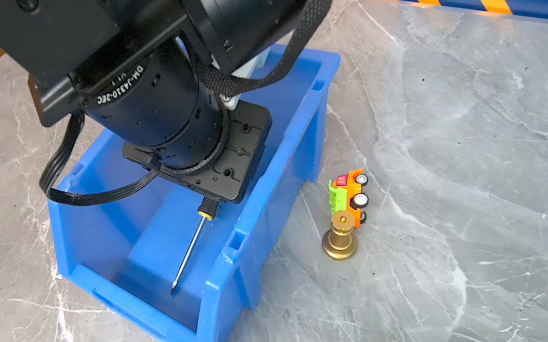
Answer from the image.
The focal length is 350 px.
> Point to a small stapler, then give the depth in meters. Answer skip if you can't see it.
skip
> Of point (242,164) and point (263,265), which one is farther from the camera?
Point (263,265).
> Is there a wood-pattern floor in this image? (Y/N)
N.
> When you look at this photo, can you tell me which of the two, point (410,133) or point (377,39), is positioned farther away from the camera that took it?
Point (377,39).
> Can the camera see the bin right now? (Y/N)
Y.
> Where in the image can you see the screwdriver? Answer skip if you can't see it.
(191,248)
